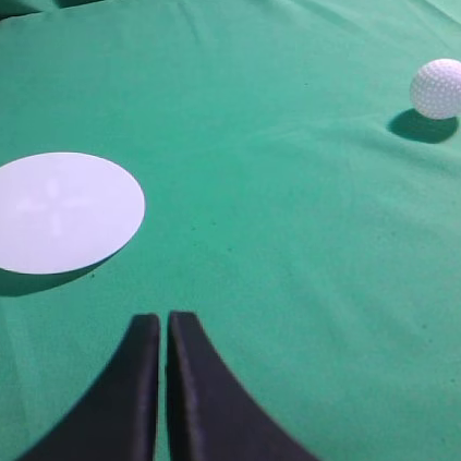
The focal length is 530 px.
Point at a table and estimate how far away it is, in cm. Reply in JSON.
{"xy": [276, 253], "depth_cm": 30.5}
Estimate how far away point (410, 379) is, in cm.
23.7
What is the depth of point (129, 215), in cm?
34.4
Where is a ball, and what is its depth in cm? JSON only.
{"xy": [443, 87], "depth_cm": 35.6}
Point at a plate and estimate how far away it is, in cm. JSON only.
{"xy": [51, 213], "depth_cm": 35.0}
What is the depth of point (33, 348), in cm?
27.8
